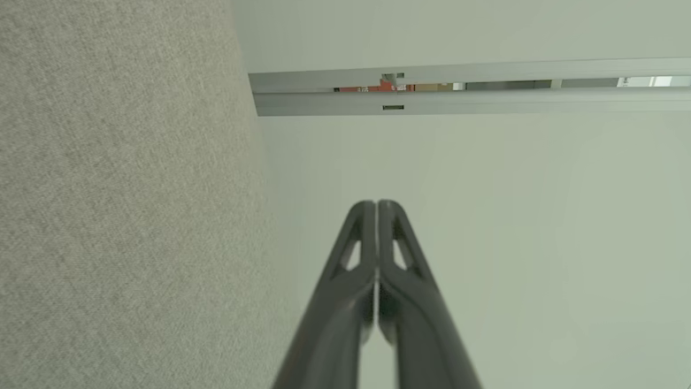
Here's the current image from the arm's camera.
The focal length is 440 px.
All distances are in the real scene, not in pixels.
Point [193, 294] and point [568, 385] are 1159 mm apart.
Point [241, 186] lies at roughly 360 mm from the camera.
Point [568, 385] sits 1098 mm from the camera.
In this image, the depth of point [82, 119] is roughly 190 mm.
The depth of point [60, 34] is 179 mm.
